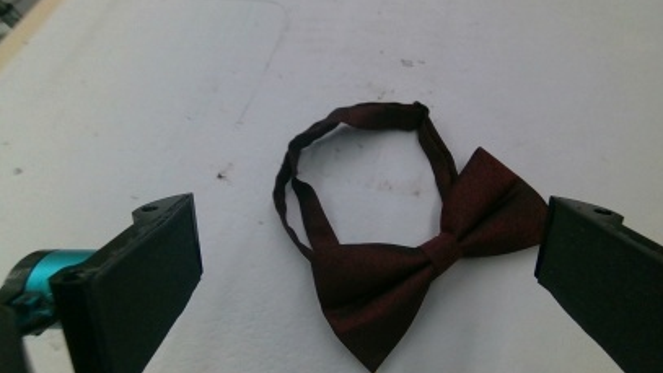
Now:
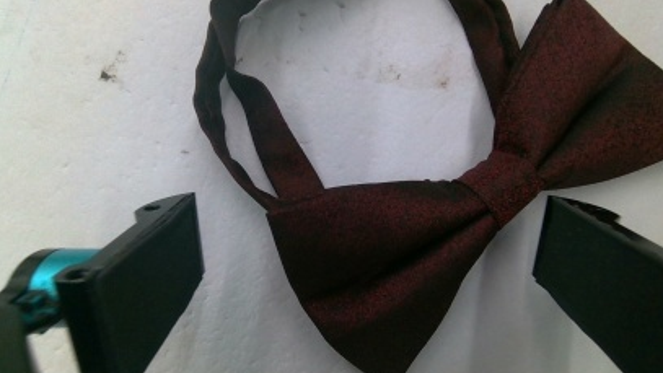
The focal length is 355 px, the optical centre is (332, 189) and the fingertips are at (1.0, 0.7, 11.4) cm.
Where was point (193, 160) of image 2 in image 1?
[265, 227]
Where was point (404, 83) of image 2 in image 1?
[393, 192]
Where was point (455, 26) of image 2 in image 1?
[425, 162]
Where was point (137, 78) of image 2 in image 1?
[238, 179]
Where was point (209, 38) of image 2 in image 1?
[285, 159]
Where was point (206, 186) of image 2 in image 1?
[271, 243]
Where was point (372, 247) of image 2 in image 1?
[365, 277]
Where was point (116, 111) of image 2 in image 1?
[223, 196]
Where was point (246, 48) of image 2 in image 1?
[303, 166]
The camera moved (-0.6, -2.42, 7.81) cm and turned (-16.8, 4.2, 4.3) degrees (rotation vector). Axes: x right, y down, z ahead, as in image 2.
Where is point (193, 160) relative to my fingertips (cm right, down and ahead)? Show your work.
Same point in image 1: (265, 227)
Lens distortion: small
Without the rotation = (265, 227) rotated by (16.8, -4.2, -4.3) degrees = (236, 128)
Disparity in x = 236 - 193 = 43 px
Pixels from centre = 236 - 332 = -96 px
Depth = (focal length * move right - pixels from centre * move ahead) / disparity = (355 * (-0.6) - (-96) * 7.81) / 43 = (-213 - (-749.76)) / 43 = 536.76 / 43 = 12.5 cm
Right of the camera = (x - centre x) * depth / focal length = (193 - 332) * 12.5 / 355 = -4.9 cm
Down from the camera = (y - centre y) * depth / focal length = (160 - 189) * 12.5 / 355 = -1.0 cm
Offset = (right, down, depth) - fingertips = (-4.9, -1.0, 12.5) - (1.0, 0.7, 11.4) = (-5.9, -1.7, 1.1) cm
Is that point where the fingertips would close? no
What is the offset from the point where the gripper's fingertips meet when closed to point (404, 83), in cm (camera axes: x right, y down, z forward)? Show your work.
Same point in image 1: (393, 192)
Lens distortion: small
Without the rotation = (393, 192) rotated by (16.8, -4.2, -4.3) degrees = (364, 82)
Disparity in x = 364 - 404 = -40 px
Pixels from centre = 364 - 332 = 32 px
Depth = (focal length * move right - pixels from centre * move ahead) / disparity = (355 * (-0.6) - 32 * 7.81) / (-40) = (-213 - 249.92) / (-40) = -462.92 / (-40) = 11.6 cm
Right of the camera = (x - centre x) * depth / focal length = (404 - 332) * 11.6 / 355 = 2.4 cm
Down from the camera = (y - centre y) * depth / focal length = (83 - 189) * 11.6 / 355 = -3.5 cm
Offset = (right, down, depth) - fingertips = (2.4, -3.5, 11.6) - (1.0, 0.7, 11.4) = (1.4, -4.2, 0.2) cm
Is that point where the fingertips would close? no
